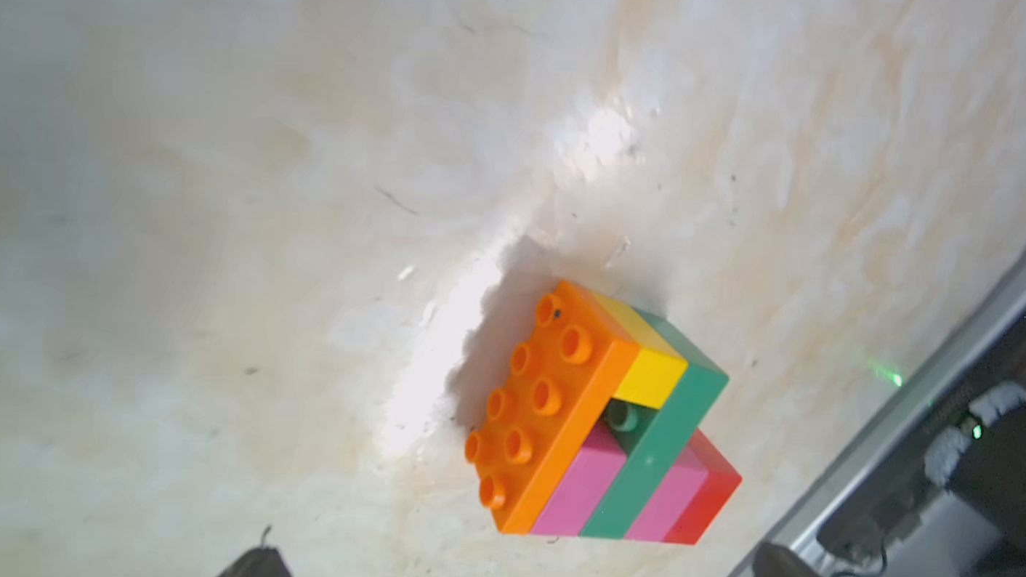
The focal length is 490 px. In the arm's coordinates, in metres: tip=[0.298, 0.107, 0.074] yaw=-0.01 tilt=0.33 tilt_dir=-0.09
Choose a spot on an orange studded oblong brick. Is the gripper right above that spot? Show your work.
Orange studded oblong brick: at (571, 365)
Where the gripper would land: (456, 358)
Offset right in the picture: about 0.028 m
Offset up in the picture: about 0.008 m
Picture right, in the arm's axes = (cos(yaw), sin(yaw)) = (cos(-0.01), sin(-0.01)) = (1.000, -0.010)
Picture up, in the arm's axes = (-sin(yaw), cos(yaw)) = (0.010, 1.000)
Move = offset right * picture right + offset up * picture up = 0.028 * (1.000, -0.010) + 0.008 * (0.010, 1.000) = (0.028, 0.008) m
Target = tip + move = (0.298, 0.107) + (0.028, 0.008) = (0.326, 0.115) m
Length of the move = sqrt(0.028^2 + 0.008^2) = 0.029 m
Lined up (within 0.02 m)? 0.029 >= 0.02, so no
